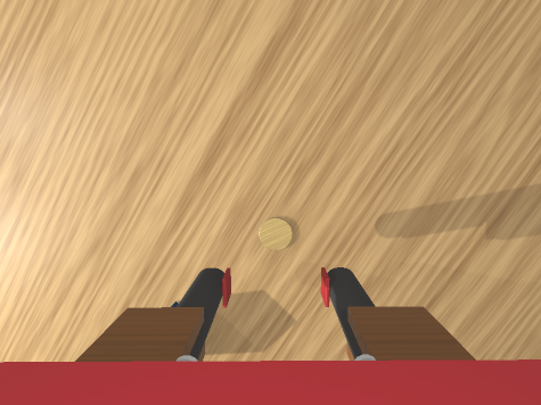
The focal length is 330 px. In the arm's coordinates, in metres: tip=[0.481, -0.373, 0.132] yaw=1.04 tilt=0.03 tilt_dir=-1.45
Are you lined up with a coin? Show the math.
Coin: at (276, 233)
Where the gripper would land: (277, 254)
Offset right in the image: about 0.000 m
Offset up in the image: about 0.013 m
Image right, in the arm's axes = (cos(yaw), sin(yaw)) = (cos(1.04), sin(1.04)) = (0.506, 0.862)
Image up, in the arm's axes = (-sin(yaw), cos(yaw)) = (-0.862, 0.506)
Move = offset right * image right + offset up * image up = 0.000 * (0.506, 0.862) + 0.013 * (-0.862, 0.506) = (-0.011, 0.007) m
New position = tip + move = (0.481, -0.373) + (-0.011, 0.007) = (0.470, -0.366) m
Distance to move = sqrt((-0.011)^2 + 0.007^2) = 0.013 m
Lined up (within 0.02 m)? 0.013 < 0.02, so yes
